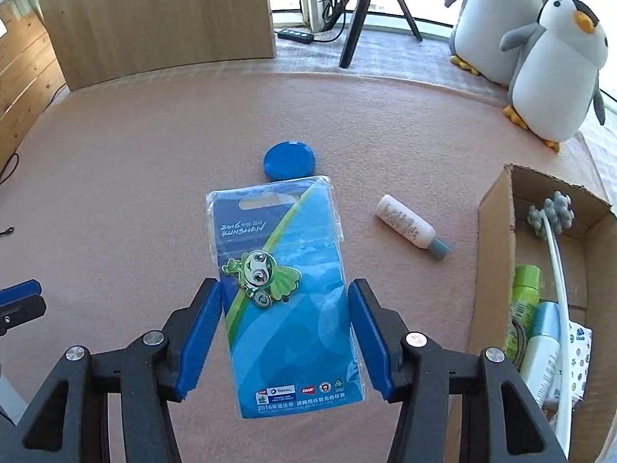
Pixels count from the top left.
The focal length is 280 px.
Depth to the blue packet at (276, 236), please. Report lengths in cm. 11.5 centimeters
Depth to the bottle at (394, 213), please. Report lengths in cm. 21.6 centimeters
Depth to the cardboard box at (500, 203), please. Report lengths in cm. 17.1 centimeters
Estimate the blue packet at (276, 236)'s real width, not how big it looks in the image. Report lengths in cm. 5.1 centimeters
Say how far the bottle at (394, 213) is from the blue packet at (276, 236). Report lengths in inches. 5.4 inches
